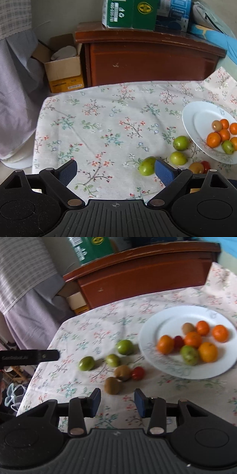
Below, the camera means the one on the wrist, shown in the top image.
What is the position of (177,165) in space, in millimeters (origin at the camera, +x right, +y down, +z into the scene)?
(106, 81, 224)

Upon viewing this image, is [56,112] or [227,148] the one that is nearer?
[227,148]

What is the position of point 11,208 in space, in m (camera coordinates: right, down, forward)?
(-0.049, 0.040, 0.041)

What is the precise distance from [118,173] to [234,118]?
405 millimetres

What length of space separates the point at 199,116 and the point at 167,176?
281 mm

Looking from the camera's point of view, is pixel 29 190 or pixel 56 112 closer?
pixel 29 190

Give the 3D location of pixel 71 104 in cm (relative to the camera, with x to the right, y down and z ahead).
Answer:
(-11.8, -3.7, 33.8)

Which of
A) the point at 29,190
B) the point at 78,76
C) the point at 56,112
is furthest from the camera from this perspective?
the point at 78,76

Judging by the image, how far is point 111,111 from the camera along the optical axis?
0.326m

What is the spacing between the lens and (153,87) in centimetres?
39.7

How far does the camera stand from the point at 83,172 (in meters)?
0.215

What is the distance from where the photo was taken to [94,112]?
321mm

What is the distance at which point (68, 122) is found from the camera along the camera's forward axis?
295mm

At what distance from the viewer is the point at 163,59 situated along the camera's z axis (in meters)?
0.362

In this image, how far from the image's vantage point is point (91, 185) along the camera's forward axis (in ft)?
0.651

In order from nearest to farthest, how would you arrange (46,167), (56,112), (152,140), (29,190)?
(29,190)
(46,167)
(152,140)
(56,112)

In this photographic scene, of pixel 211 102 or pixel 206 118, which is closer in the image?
pixel 206 118

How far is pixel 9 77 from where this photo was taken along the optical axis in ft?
1.025

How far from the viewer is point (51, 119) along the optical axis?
0.295m

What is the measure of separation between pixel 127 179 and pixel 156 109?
0.192 m

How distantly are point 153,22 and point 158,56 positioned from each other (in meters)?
0.104

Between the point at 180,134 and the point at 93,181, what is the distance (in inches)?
7.89

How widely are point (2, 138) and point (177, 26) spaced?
0.816 m
